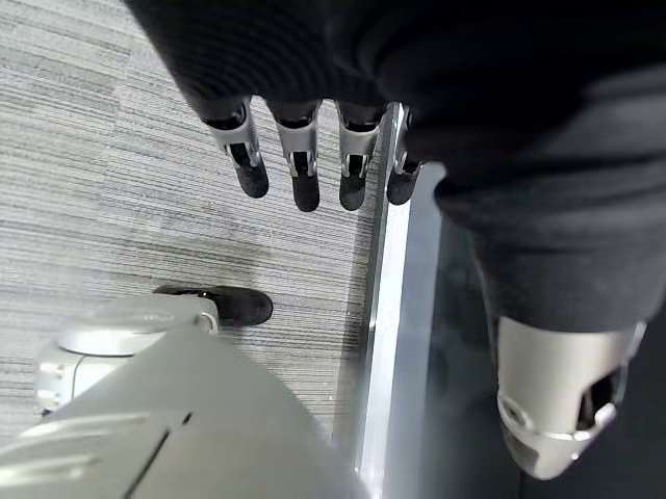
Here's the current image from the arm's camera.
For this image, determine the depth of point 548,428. Roughly 7.5 centimetres.
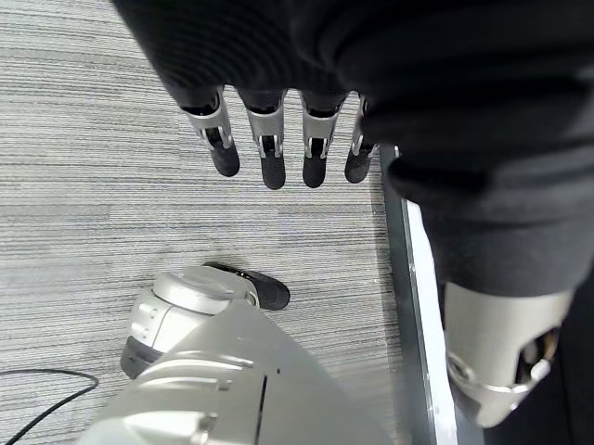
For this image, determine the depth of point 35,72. Roughly 49.4 centimetres.
